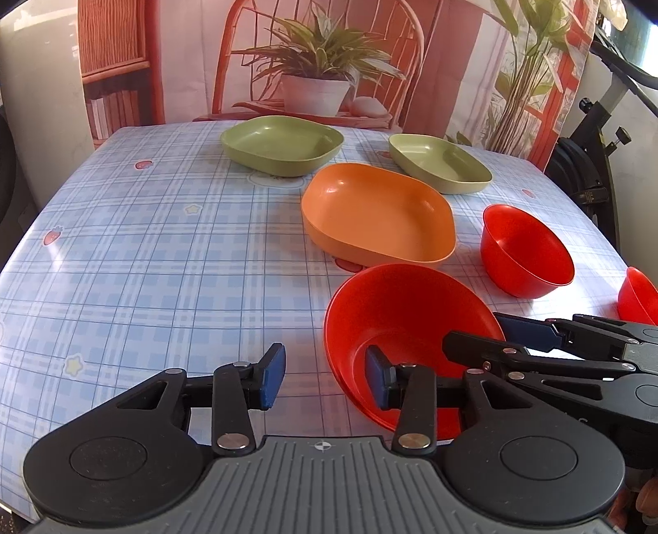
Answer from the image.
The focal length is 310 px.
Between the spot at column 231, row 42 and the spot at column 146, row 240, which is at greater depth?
spot at column 231, row 42
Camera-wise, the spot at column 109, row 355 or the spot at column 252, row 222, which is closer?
spot at column 109, row 355
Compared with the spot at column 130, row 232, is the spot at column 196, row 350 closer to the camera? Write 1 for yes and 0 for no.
1
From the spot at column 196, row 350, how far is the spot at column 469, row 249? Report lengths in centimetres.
28.5
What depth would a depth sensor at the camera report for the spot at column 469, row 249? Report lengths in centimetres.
31.0
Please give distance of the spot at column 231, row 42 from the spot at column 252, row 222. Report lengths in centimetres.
44.2
